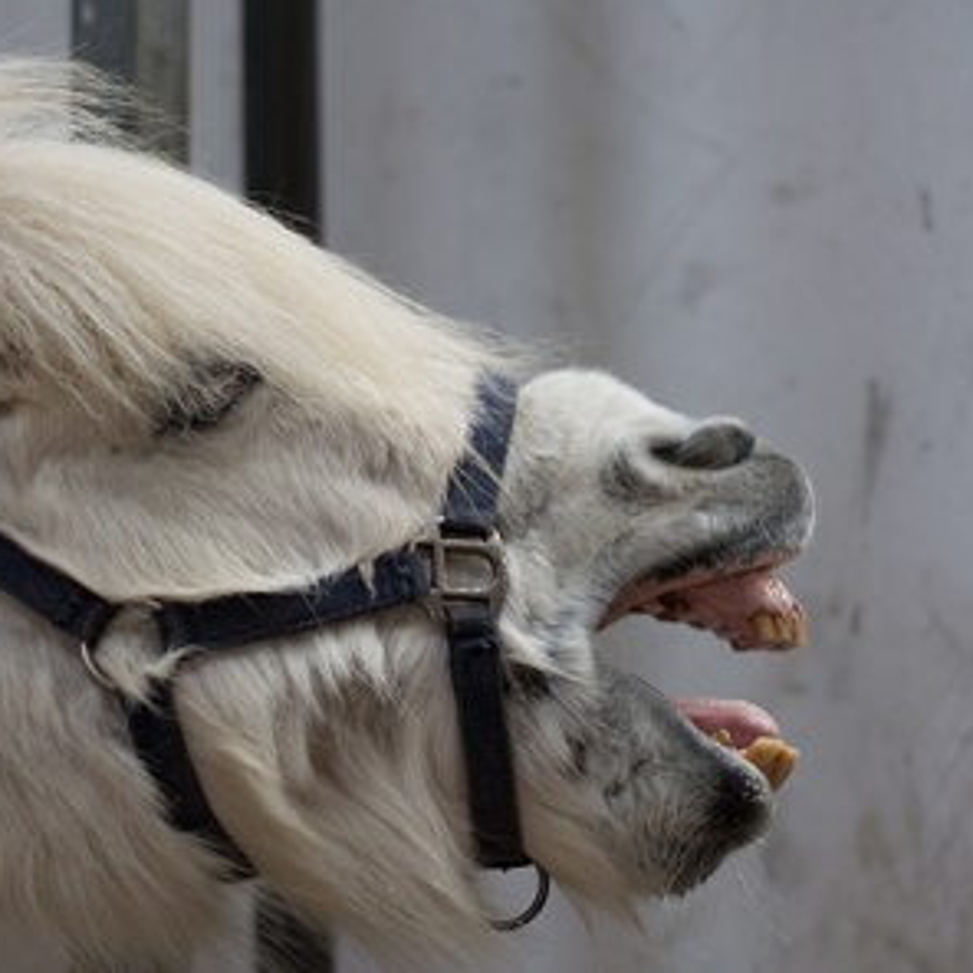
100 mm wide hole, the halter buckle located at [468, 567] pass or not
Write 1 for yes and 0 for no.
1
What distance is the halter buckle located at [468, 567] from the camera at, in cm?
135.2
